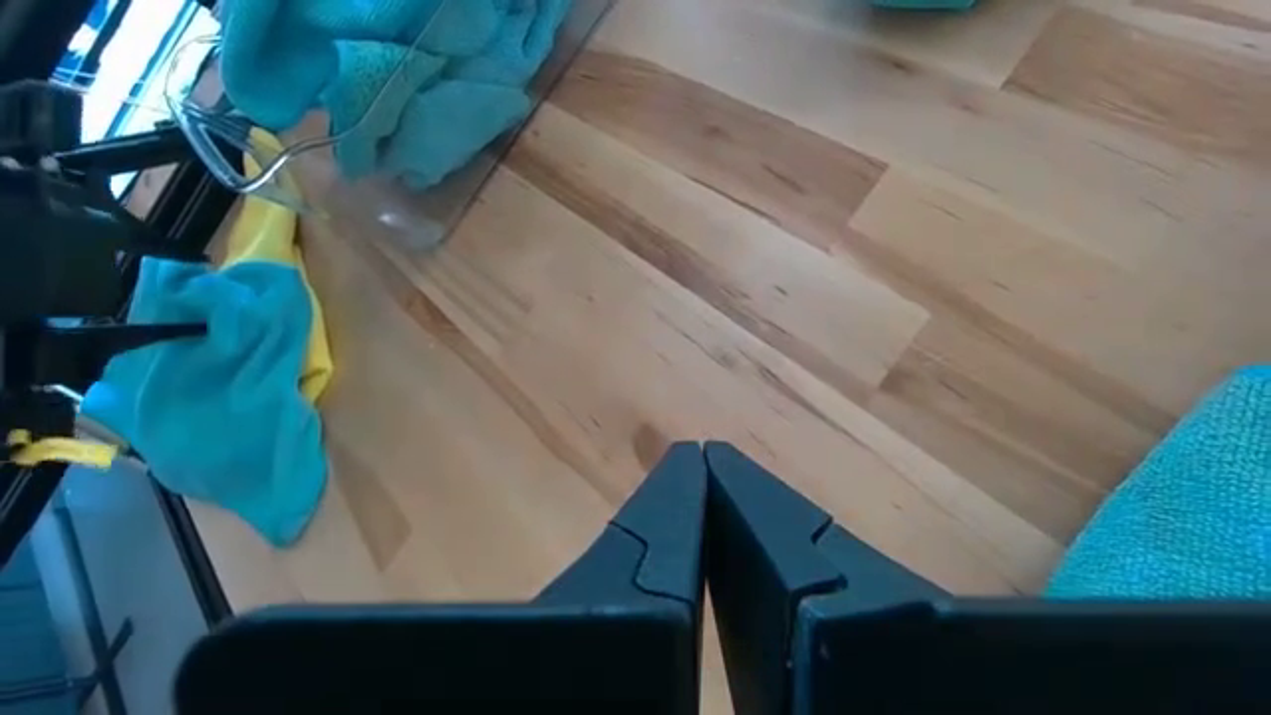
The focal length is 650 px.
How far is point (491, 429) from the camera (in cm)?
33.0
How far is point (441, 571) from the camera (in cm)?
32.3
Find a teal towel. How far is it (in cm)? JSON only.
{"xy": [314, 52], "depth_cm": 31.8}
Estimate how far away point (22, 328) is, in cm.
30.0
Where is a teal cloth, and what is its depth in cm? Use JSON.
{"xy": [195, 398], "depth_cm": 39.9}
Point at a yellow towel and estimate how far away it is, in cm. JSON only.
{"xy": [263, 235], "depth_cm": 45.3}
